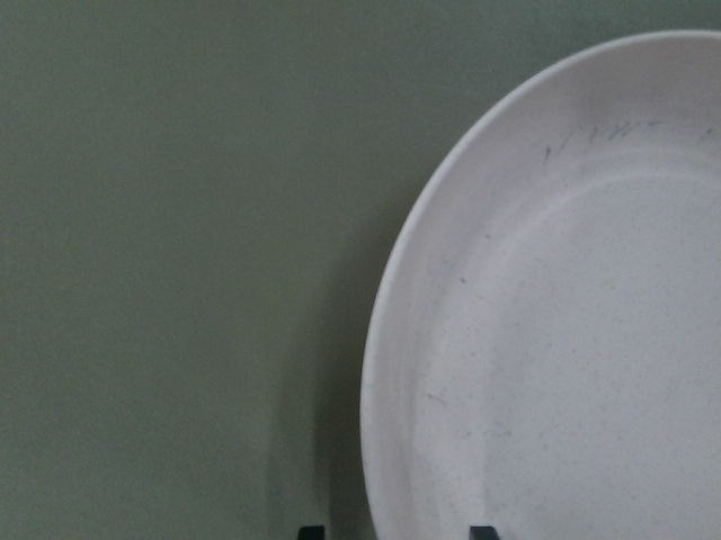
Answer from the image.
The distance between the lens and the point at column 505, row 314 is 0.167 meters.
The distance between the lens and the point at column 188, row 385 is 0.156 meters.
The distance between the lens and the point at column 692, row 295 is 0.179 meters.
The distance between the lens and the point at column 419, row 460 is 0.154 meters.
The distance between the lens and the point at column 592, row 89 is 0.157 meters.
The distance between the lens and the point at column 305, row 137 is 0.164 meters.
